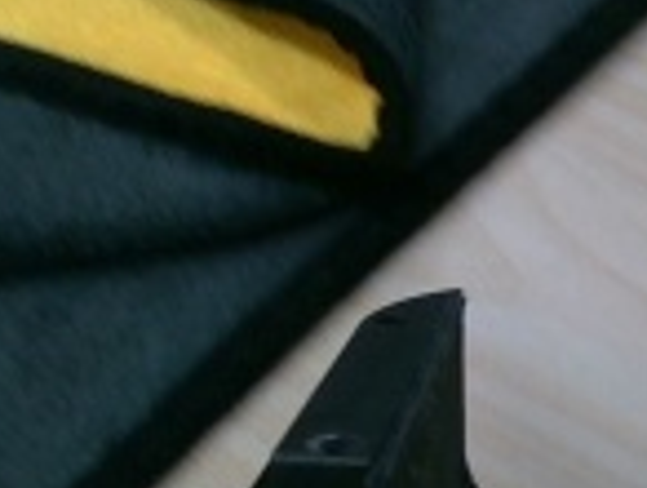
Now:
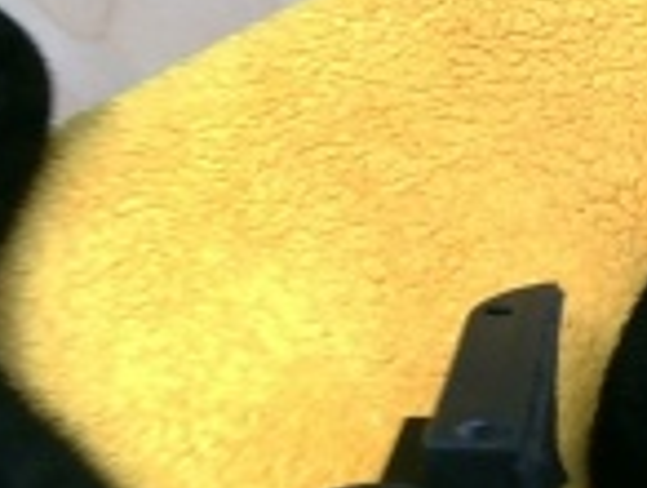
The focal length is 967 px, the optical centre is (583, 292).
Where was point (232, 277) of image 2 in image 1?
out of view
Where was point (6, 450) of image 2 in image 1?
out of view
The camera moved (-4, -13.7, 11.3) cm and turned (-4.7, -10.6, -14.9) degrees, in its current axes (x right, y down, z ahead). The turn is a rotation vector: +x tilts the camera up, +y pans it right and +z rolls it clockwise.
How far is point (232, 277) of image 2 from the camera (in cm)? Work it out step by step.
In image 1: out of view, so can't triangulate
Depth ≈ 12.2 cm
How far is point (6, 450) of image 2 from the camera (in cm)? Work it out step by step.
In image 1: out of view, so can't triangulate
Depth ≈ 10.7 cm
